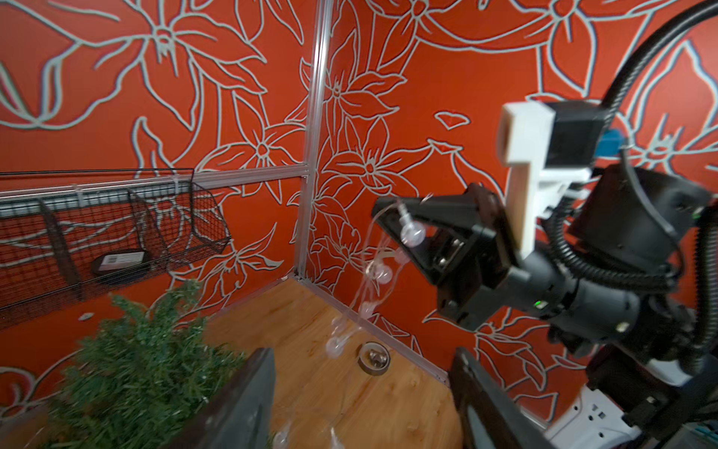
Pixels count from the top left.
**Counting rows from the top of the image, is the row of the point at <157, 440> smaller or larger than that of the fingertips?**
larger

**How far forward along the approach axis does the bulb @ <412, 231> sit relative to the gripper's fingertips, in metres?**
about 0.111 metres

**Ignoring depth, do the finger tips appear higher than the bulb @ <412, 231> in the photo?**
no

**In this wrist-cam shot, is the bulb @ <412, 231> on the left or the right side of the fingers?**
right

